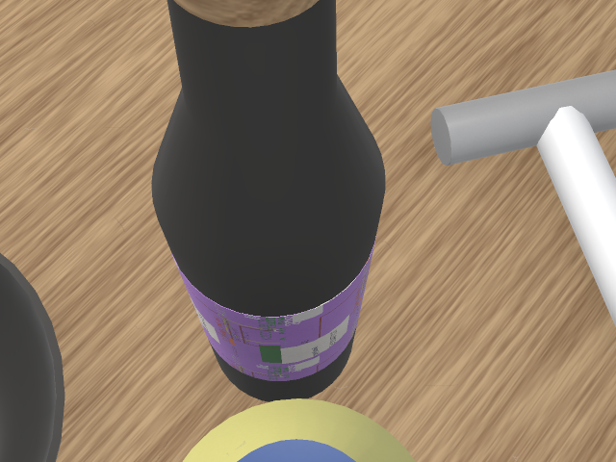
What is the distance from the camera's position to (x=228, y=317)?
20.7cm

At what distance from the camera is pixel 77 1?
1.279ft

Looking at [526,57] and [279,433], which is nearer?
[279,433]

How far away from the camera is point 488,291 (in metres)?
0.324

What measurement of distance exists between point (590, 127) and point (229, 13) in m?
0.262

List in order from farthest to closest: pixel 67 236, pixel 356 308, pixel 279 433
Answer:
1. pixel 67 236
2. pixel 356 308
3. pixel 279 433

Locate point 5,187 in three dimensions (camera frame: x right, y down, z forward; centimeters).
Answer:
(-14.0, -2.0, 34.4)

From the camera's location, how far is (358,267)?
0.646 ft

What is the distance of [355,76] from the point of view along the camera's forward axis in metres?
0.371

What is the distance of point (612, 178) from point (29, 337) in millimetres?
250

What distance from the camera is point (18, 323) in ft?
0.956

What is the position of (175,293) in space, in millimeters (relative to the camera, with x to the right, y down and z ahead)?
(-58, 27, 323)

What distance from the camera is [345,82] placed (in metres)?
0.369

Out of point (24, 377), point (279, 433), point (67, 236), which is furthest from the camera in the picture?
point (67, 236)

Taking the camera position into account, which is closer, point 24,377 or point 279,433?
point 279,433

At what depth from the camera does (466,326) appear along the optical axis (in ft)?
1.041

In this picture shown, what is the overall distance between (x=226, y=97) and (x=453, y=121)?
0.213 meters

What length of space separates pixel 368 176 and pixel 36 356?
174 millimetres

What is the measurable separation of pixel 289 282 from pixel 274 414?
0.031 meters

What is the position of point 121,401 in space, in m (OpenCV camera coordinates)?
(-0.076, 0.070, 0.304)

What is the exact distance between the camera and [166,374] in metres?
0.308

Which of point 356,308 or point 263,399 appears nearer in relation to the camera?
point 356,308
